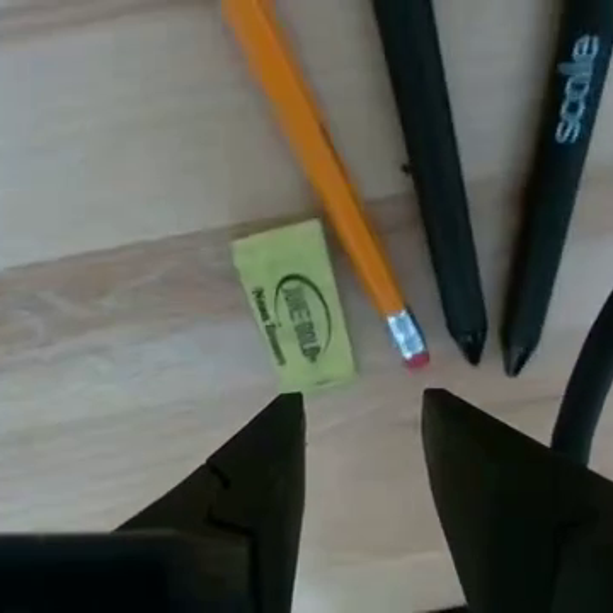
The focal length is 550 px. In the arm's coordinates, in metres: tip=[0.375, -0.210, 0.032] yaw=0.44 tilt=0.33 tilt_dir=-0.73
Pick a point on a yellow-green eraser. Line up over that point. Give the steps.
Yellow-green eraser: pixel (293, 307)
Spot straight below the gripper: (338, 334)
Error right in the picture ≈ -0.009 m
Error up in the picture ≈ 0.009 m
Picture right, in the arm's axes = (cos(yaw), sin(yaw)) = (cos(0.44), sin(0.44)) = (0.905, 0.426)
Picture up, in the arm's axes = (-sin(yaw), cos(yaw)) = (-0.426, 0.905)
Move = error right × picture right + error up × picture up = -0.009 × (0.905, 0.426) + 0.009 × (-0.426, 0.905) = (-0.012, 0.004) m
Target = tip + move = (0.375, -0.210) + (-0.012, 0.004) = (0.363, -0.206) m
Length of the move = √((-0.012)² + 0.004²) = 0.013 m
Already lined up (within 0.02 m)? 0.013 < 0.02, so yes
